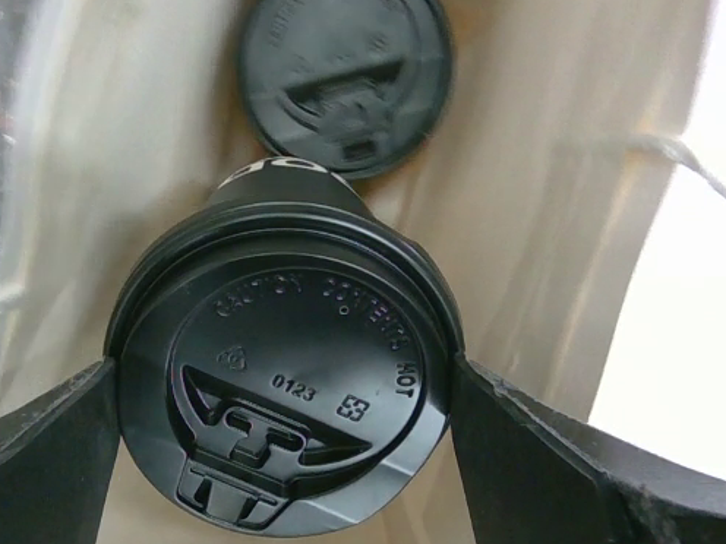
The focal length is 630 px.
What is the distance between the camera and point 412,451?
15.3 cm

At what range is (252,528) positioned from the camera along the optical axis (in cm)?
15.3

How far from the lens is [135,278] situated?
139 millimetres

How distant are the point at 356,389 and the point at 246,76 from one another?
137mm

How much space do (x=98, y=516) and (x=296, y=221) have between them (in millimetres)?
74

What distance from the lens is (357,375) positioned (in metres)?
0.146

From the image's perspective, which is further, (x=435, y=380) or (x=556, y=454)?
(x=435, y=380)

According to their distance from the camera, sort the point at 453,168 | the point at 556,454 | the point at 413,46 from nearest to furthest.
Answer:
the point at 556,454 < the point at 413,46 < the point at 453,168

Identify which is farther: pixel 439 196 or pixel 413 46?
pixel 439 196

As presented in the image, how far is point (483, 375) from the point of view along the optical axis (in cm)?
13.3

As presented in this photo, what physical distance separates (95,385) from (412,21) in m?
0.173

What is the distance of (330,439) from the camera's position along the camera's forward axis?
150mm

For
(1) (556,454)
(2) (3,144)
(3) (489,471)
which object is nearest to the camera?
(1) (556,454)

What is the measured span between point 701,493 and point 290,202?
3.68 inches

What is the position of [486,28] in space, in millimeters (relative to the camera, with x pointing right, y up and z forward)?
(45, 90, 244)

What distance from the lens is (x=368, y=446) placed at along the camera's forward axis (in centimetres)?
15.2

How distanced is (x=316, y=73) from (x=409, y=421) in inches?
5.43

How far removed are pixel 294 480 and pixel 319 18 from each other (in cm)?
16.0

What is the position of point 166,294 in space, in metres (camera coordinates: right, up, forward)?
(-0.043, -0.005, 0.134)

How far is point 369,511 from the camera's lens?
155 mm

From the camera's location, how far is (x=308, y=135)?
0.786 feet

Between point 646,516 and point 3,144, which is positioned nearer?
point 646,516

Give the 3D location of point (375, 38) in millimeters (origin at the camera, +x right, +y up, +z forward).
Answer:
(4, 83, 232)
